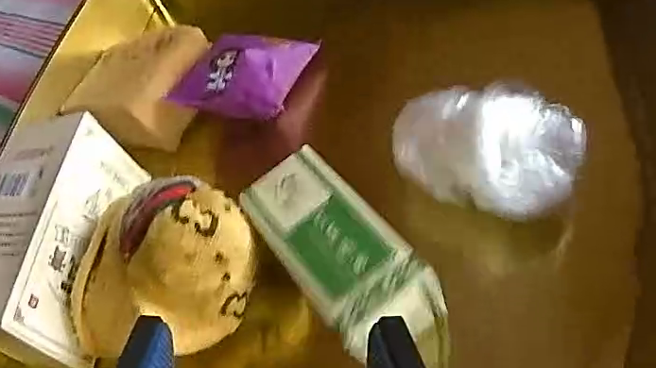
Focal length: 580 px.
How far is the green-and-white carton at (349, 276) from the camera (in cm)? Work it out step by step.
Physical size ≈ 3.4 cm
Opposite edges: (312, 306), (401, 236)
Size in pixels = √((401 - 312)² + (306 - 236)²) = 113 px
Distance = focal length · physical size / size in pixels = 580 · 3.4 / 113 = 17.5 cm
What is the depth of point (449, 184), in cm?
19.5
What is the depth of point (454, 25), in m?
0.262
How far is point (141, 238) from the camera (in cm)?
18.1
